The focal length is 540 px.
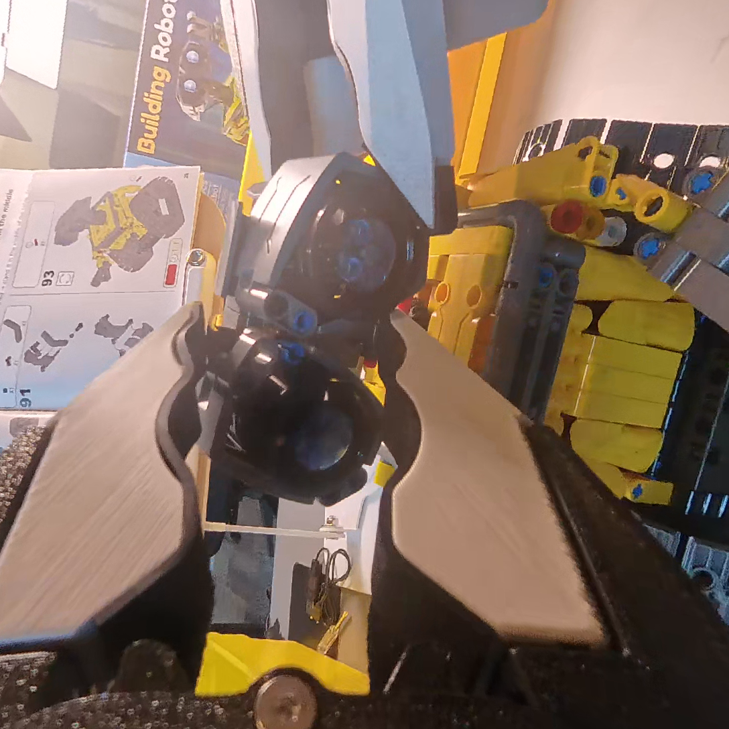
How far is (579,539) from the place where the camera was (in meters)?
0.078

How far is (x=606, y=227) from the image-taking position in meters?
0.154

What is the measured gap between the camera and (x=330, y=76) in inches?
7.05

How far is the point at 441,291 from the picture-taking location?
174 millimetres

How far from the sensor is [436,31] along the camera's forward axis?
0.116 meters

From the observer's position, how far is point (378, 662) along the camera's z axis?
0.345 meters

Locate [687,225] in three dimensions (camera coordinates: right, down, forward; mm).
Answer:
(68, -30, 126)

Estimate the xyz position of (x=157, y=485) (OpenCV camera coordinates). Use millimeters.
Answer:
(-32, 18, 78)

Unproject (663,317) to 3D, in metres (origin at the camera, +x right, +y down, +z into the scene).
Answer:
(0.086, -0.014, 0.172)

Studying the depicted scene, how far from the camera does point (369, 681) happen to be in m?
0.343

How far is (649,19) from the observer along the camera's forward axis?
0.267m

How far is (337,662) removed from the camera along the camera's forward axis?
412 millimetres
